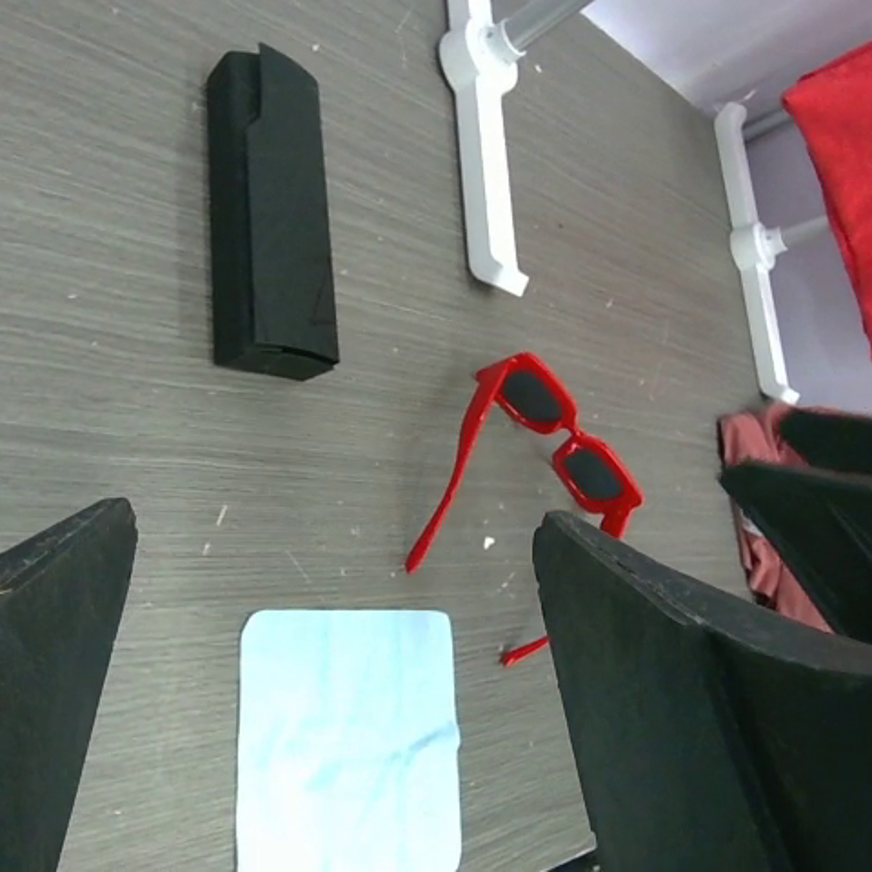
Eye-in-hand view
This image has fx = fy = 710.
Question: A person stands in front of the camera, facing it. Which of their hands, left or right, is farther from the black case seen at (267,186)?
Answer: Left.

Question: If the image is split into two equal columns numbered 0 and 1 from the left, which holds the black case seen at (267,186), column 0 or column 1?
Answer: Column 0.

